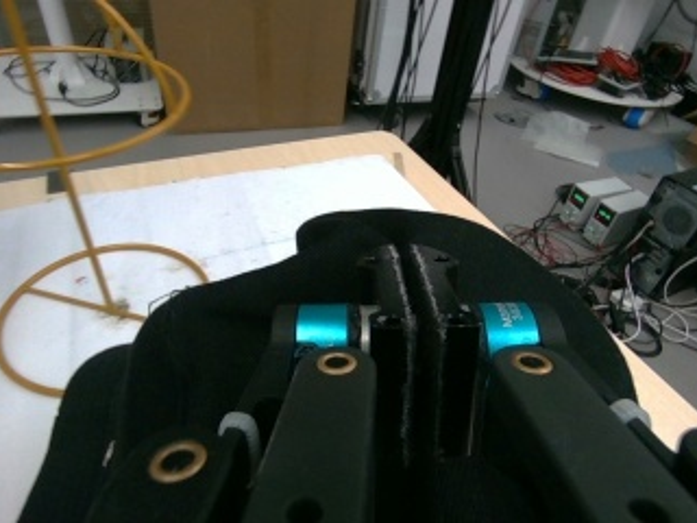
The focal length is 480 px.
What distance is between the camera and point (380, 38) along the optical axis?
6.186ft

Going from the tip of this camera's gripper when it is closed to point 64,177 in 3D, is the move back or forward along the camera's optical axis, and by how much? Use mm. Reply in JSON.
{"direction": "forward", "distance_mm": 182}

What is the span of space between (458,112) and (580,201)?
1.973 ft

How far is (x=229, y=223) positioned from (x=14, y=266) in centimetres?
18.8

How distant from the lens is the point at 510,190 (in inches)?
75.46

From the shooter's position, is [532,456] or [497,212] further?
[497,212]

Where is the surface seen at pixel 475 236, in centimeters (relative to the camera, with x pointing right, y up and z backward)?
(4.8, 1.0, -17.9)

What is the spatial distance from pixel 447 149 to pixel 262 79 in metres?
0.861

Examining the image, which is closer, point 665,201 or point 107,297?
point 107,297

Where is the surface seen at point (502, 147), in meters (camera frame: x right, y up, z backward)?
(0.719, 0.535, -2.200)

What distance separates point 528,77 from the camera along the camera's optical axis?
8.617 ft

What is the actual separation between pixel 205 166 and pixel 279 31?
141.2 cm

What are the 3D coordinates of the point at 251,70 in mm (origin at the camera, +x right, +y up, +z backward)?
(-376, 741, -1840)

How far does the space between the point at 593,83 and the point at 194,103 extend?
2069mm

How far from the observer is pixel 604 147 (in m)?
2.312

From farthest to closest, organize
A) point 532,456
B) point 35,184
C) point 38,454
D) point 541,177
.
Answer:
point 541,177, point 35,184, point 38,454, point 532,456

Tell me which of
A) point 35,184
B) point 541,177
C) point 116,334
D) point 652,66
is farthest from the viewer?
point 652,66

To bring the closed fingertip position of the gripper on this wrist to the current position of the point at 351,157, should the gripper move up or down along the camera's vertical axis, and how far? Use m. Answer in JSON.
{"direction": "up", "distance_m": 0.139}

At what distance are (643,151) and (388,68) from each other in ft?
4.528

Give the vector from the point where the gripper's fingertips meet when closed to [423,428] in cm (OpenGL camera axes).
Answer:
(0.3, -2.4, 2.7)

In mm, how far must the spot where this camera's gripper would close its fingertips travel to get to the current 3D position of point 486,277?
67

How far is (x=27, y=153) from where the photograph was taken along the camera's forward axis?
1646 mm

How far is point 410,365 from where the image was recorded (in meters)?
0.084

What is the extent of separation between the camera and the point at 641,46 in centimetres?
285.4

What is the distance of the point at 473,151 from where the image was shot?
211.1 cm

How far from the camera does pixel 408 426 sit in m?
0.086

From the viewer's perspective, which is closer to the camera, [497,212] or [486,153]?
[497,212]
